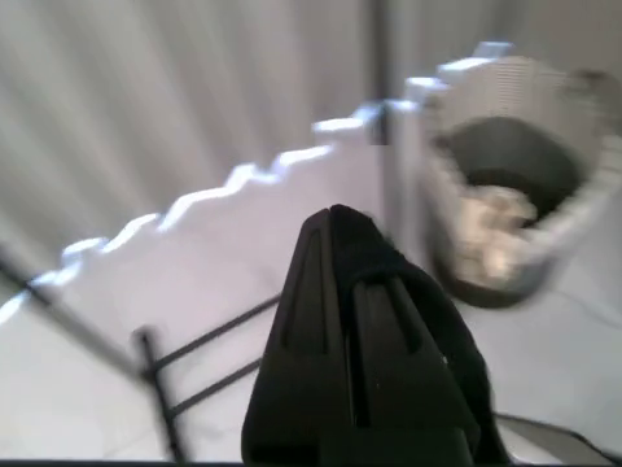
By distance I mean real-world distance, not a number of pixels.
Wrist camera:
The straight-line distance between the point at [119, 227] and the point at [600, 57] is 5.5 ft.
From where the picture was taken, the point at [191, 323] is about 3.9 ft away.
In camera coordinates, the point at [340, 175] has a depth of 4.8 ft.
